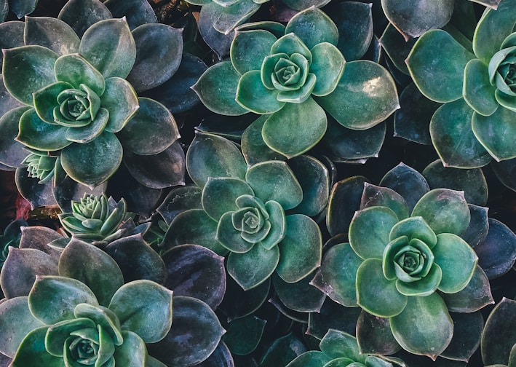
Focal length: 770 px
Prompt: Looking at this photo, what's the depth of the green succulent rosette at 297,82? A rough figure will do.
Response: 505 millimeters

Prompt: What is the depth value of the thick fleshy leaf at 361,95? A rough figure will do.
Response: 507 millimeters

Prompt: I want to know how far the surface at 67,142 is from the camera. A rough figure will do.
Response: 512 millimeters

